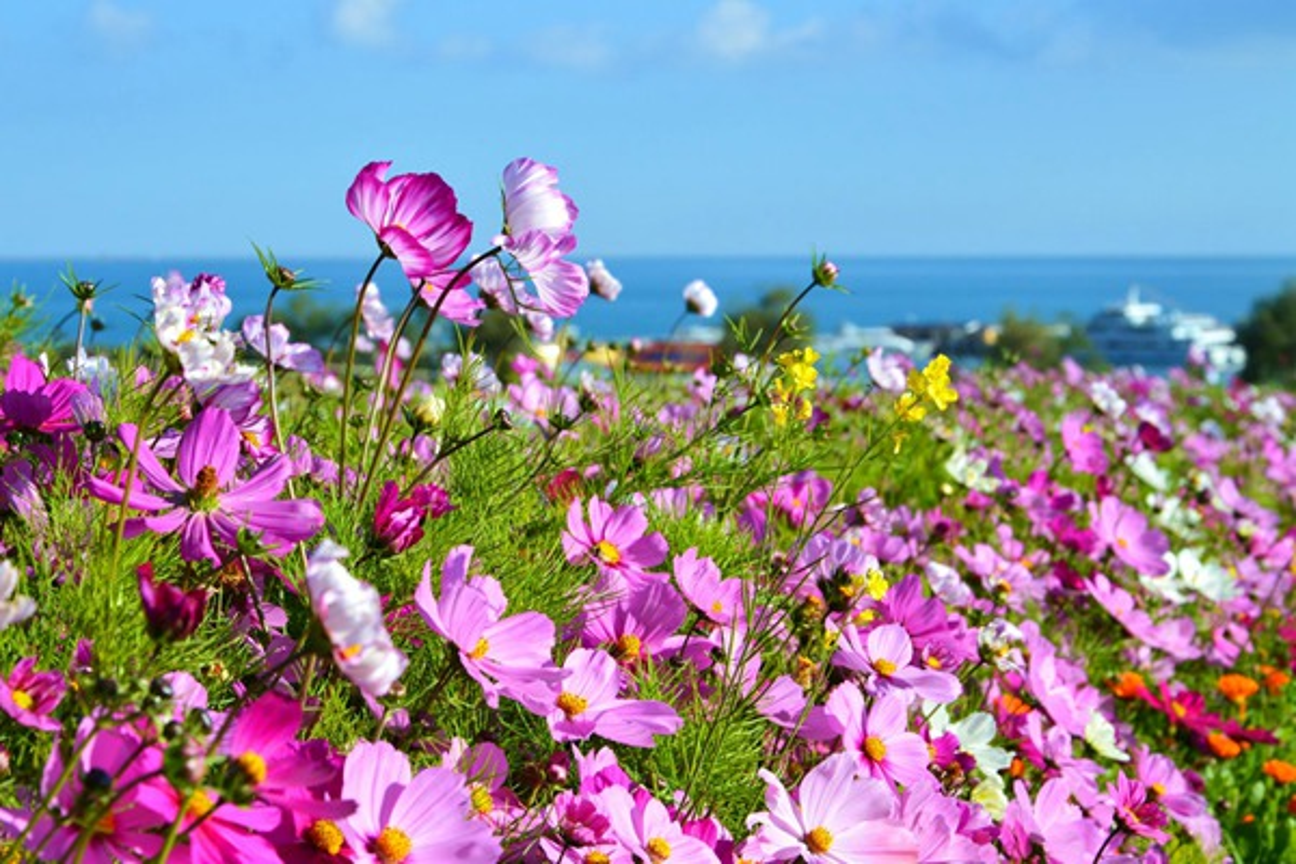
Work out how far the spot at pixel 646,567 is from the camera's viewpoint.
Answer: Approx. 84.2 cm.
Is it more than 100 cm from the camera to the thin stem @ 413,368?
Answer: No.
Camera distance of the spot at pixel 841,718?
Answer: Approx. 79.4 cm.
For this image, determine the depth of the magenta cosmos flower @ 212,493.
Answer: Approx. 71.2 cm.
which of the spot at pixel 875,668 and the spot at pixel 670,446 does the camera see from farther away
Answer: The spot at pixel 670,446.
